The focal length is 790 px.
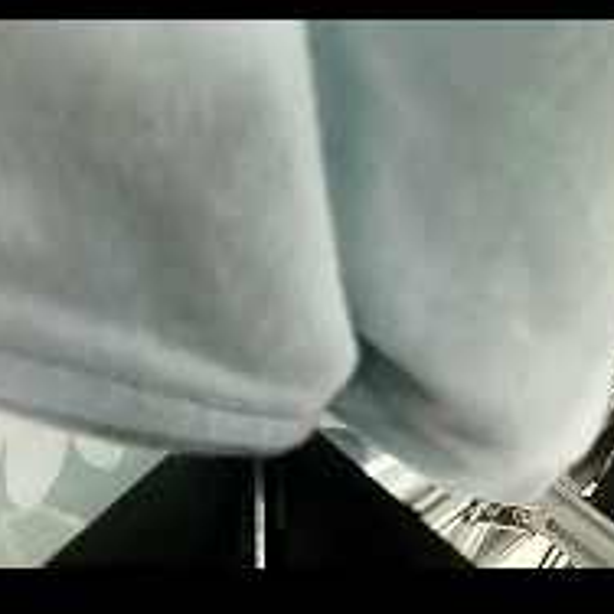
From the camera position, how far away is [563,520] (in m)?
0.397

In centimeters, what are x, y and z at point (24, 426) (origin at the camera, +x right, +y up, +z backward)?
(-5.7, -2.4, -15.5)

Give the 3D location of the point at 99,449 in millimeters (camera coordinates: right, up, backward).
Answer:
(-47, -32, -177)

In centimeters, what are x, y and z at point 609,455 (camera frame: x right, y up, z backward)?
(23.4, -11.5, -62.0)

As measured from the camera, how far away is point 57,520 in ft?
0.592

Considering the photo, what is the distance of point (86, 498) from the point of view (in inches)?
7.22

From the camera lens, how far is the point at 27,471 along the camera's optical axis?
0.164 meters

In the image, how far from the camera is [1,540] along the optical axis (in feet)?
0.557

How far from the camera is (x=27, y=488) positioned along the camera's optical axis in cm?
16.7

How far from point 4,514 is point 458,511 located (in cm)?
27.2

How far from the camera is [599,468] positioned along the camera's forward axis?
0.630 m

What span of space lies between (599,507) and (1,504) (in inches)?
20.90

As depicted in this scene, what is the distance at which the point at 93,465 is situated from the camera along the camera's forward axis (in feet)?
0.586

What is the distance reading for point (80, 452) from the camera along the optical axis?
0.172m
